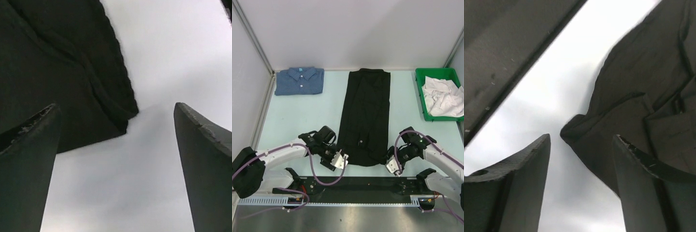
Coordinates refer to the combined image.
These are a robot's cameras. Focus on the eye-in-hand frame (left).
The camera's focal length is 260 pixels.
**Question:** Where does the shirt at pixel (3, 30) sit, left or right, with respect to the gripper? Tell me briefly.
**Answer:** Left, as far as I can tell.

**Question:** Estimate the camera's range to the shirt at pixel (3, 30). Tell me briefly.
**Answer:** Depth: 16.6cm.

